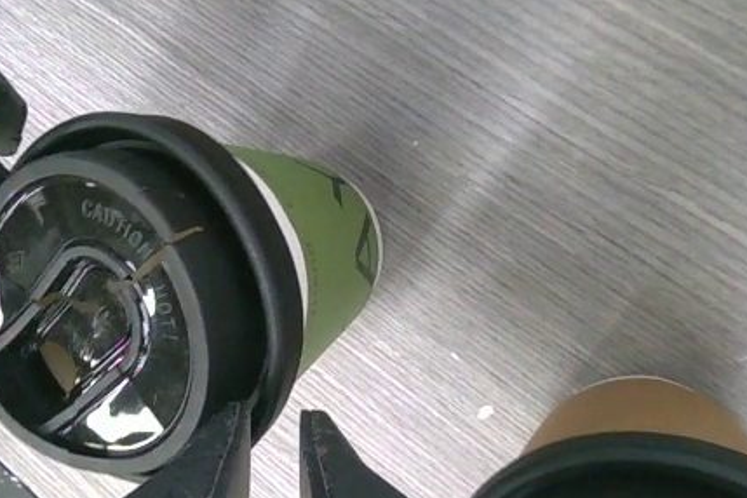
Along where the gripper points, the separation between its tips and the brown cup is 2 centimetres.
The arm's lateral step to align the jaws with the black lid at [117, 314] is 3 centimetres to the left.
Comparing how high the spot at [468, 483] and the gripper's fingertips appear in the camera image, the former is lower.
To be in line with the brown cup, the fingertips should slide 9 centimetres to the right.
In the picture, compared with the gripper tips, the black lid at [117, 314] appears higher.
